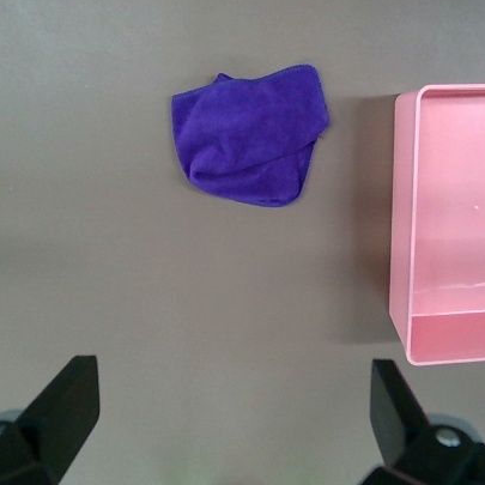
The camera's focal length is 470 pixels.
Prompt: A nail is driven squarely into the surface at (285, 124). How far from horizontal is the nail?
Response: 83°.

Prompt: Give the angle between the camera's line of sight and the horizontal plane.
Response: 72°.

